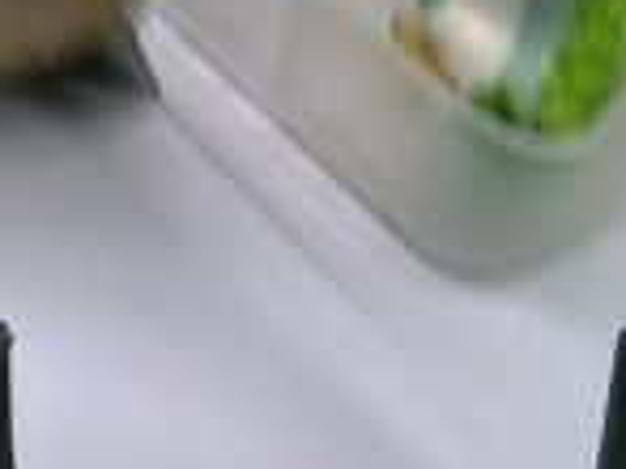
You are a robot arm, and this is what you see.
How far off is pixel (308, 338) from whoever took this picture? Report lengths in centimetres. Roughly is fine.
approx. 22 cm
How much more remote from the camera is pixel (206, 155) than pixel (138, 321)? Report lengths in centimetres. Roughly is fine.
approx. 5 cm
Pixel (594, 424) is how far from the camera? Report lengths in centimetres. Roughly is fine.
approx. 22 cm
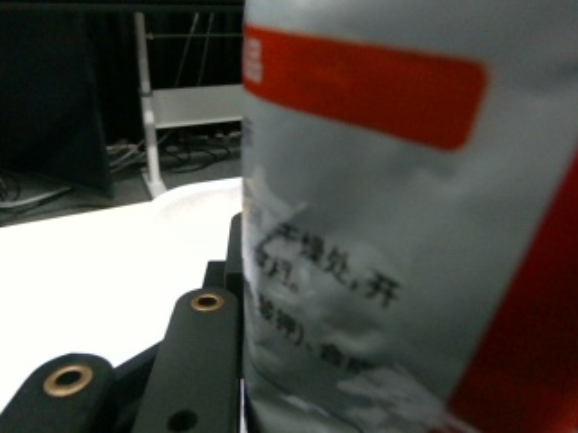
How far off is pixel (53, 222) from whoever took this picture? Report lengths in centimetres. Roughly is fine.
approx. 28 cm
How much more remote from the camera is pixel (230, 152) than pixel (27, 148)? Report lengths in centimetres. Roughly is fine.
approx. 65 cm
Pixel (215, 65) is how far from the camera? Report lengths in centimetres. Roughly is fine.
approx. 163 cm
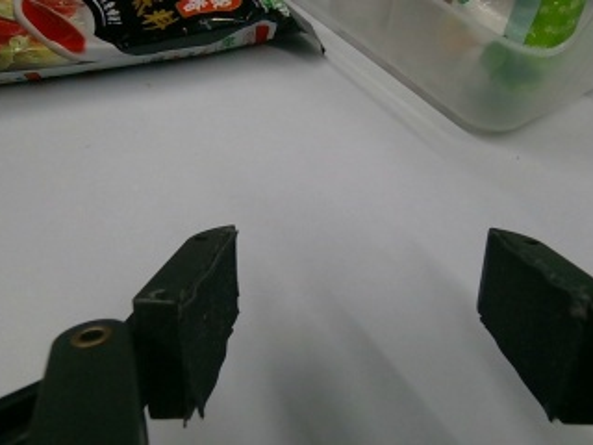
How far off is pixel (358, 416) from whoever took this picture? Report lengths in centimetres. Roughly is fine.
approx. 12 cm
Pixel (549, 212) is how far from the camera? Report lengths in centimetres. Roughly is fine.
approx. 17 cm
